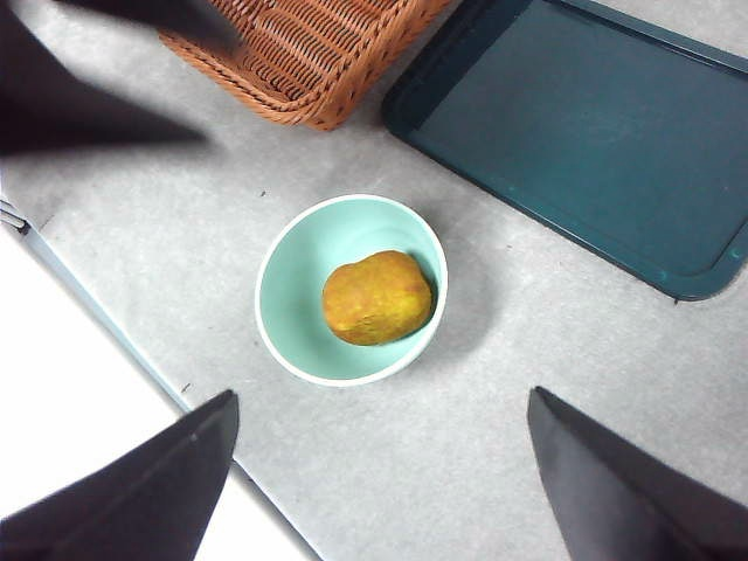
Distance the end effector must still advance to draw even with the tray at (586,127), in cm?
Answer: 27.0 cm more.
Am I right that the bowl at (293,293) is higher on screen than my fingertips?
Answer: Yes.
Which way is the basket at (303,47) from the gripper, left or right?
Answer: Confirmed: left.
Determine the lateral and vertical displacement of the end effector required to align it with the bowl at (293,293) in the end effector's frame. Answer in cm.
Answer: To center the bowl at (293,293) on the tool axis, the gripper moves 6.1 cm to the left and 6.5 cm down.
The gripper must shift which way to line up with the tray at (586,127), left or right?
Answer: Pretty sure it's right.
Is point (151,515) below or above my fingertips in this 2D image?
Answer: Point (151,515) appears below the fingertips in the 2D image.
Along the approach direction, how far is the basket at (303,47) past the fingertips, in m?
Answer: That'd be 0.387 m.
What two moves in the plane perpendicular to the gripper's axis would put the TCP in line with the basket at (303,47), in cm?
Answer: Move the gripper 6.8 cm to the left and 9.3 cm up.
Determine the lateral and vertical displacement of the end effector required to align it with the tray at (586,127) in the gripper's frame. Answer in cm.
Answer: To center the tray at (586,127) on the tool axis, the gripper moves 13.8 cm to the right and 3.8 cm up.
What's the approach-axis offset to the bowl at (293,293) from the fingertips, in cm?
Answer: About 22.3 cm along the axis.
